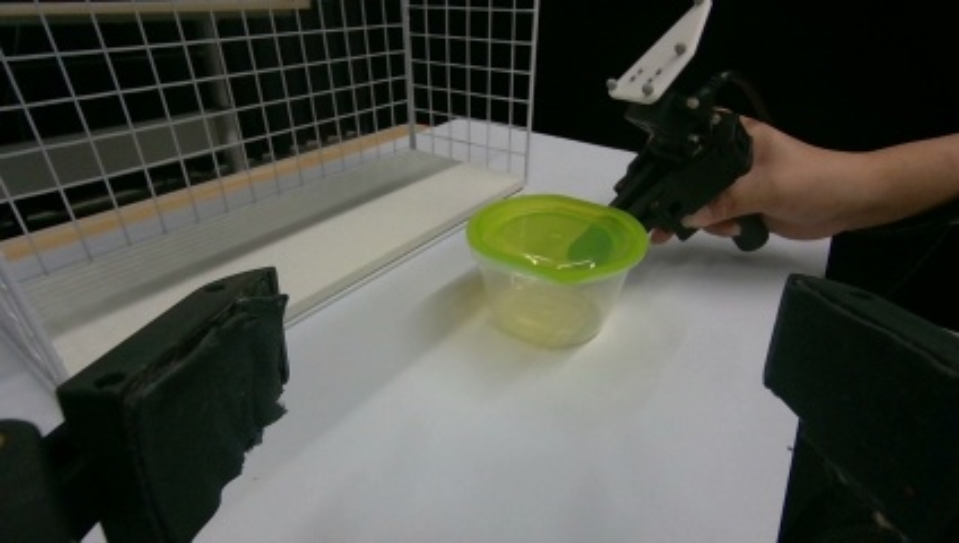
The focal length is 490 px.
For a two-finger grasp, how wide is the green-lidded container at pixel [557, 245]?
A) 2.3 centimeters
B) 4.6 centimeters
C) 9.0 centimeters
D) 1.2 centimeters
Answer: C)
